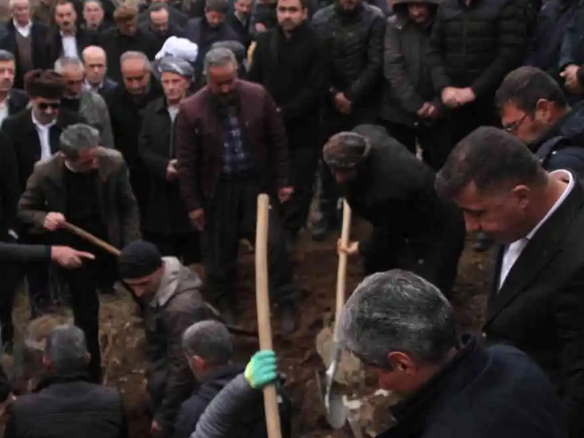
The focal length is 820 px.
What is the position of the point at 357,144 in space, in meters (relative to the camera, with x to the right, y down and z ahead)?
(0.38, -0.43, 4.80)

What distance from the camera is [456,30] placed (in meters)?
6.03

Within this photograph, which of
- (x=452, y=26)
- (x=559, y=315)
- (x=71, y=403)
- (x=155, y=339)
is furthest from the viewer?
(x=452, y=26)

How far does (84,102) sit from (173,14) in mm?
4314

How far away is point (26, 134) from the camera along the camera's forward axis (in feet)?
19.7

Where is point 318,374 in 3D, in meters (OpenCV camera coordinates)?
(0.18, 1.04, 5.46)

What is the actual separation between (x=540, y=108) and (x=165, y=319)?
237cm

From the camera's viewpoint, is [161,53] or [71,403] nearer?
[71,403]

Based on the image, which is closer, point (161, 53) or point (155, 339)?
point (155, 339)

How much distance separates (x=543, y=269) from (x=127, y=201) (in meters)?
3.51

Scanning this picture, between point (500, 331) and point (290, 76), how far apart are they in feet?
13.0

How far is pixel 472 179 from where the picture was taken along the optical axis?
2.89 m

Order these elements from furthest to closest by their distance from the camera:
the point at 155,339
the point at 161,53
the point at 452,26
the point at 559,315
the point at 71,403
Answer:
the point at 161,53 → the point at 452,26 → the point at 155,339 → the point at 71,403 → the point at 559,315

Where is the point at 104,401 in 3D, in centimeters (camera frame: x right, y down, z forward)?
(-90, 87, 389)

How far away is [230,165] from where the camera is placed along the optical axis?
19.1ft

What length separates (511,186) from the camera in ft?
9.41

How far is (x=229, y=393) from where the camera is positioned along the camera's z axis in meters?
3.59

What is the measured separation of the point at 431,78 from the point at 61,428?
3796mm

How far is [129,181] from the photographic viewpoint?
6404 millimetres

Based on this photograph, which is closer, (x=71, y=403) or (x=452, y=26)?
(x=71, y=403)

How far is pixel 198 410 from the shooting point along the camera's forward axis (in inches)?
146

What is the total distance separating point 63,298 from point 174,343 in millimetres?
2164

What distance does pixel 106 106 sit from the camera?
6.65 meters
